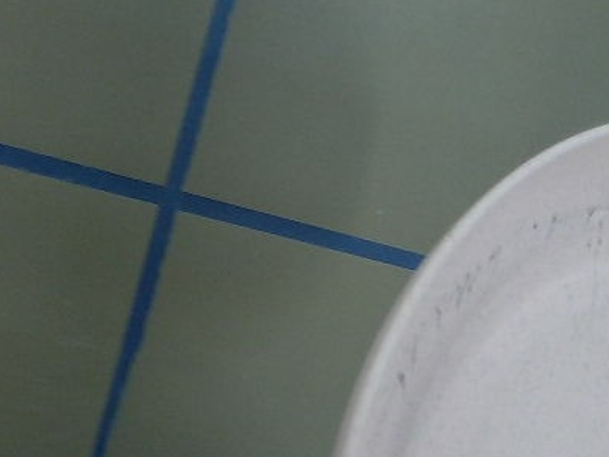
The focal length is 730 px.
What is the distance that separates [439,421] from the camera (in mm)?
192

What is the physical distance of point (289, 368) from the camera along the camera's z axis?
0.391 meters

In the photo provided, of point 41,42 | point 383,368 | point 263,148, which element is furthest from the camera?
point 263,148

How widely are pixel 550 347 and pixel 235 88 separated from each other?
23.1 centimetres

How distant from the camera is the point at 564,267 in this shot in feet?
0.674

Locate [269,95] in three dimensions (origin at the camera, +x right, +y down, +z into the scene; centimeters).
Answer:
(-1.9, -7.1, 38.8)

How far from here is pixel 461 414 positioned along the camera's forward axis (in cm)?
19.5

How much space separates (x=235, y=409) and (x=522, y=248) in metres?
0.227

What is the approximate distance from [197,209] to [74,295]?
75 mm

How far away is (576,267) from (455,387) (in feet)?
0.164

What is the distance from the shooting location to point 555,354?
0.680 ft

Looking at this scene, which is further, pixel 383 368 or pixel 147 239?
pixel 147 239

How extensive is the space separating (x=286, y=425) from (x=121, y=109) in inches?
7.36

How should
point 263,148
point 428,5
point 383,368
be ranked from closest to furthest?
point 383,368
point 263,148
point 428,5

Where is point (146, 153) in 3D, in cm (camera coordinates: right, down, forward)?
(-8.0, -3.8, 36.5)

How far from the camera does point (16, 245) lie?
34.3 cm

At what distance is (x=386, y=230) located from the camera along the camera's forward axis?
1.352ft

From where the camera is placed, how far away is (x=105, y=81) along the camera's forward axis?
35.8 centimetres

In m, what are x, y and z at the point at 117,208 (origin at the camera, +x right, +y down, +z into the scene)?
(-0.094, -0.010, 0.360)

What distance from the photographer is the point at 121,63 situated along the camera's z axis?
1.185 ft

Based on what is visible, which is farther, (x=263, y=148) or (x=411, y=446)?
(x=263, y=148)

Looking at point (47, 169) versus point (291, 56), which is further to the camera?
point (291, 56)

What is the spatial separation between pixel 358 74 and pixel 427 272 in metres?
0.252
